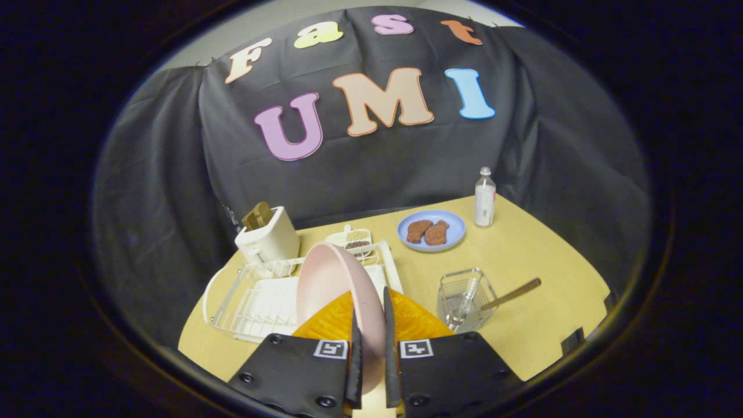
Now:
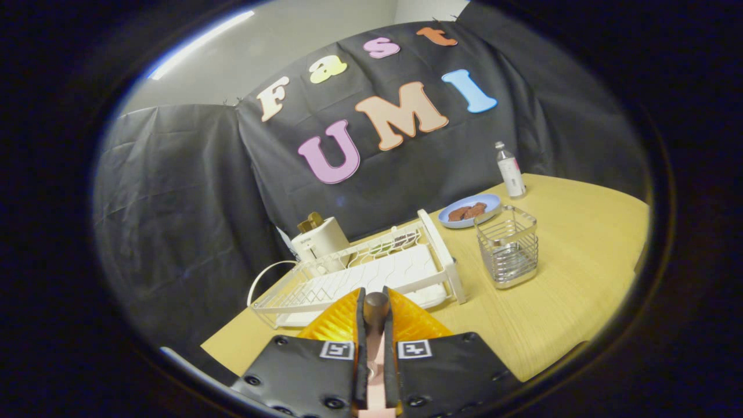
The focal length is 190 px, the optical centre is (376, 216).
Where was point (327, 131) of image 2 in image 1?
[293, 102]
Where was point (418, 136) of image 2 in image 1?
[394, 127]
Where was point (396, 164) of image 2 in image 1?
[361, 152]
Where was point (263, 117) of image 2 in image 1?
[228, 78]
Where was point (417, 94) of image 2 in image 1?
[410, 82]
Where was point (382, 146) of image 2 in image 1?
[351, 131]
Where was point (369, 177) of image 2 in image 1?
[328, 160]
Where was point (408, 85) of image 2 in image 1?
[405, 69]
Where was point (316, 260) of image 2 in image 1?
[263, 264]
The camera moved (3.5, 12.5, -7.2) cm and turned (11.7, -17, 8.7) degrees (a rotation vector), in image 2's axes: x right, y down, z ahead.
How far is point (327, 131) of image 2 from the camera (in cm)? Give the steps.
In image 1: (293, 102)
Lens distortion: too large to triangulate
Depth by eye ~ 79.9 cm
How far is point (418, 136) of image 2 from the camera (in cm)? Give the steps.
In image 1: (394, 127)
Lens distortion: too large to triangulate
Depth by eye ~ 74.4 cm
